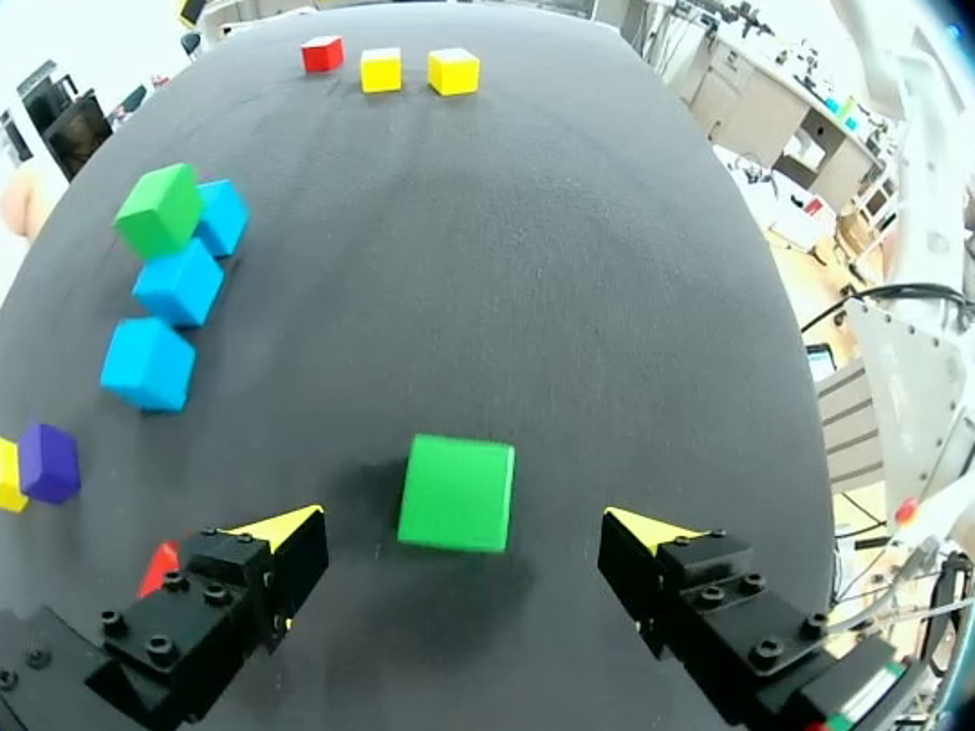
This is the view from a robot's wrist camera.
Please work out how wide the green cube @ (x=457, y=479) is. Give it in inches. Roughly is fine. Format: JSON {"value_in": 1}
The yellow cube @ (x=454, y=69) and the blue cube @ (x=177, y=286): which is further from the camera? Format: JSON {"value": "yellow cube"}
Q: distance between the yellow cube @ (x=454, y=69) and the green cube @ (x=457, y=479), in inches? Roughly is fine. Format: JSON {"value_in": 11}
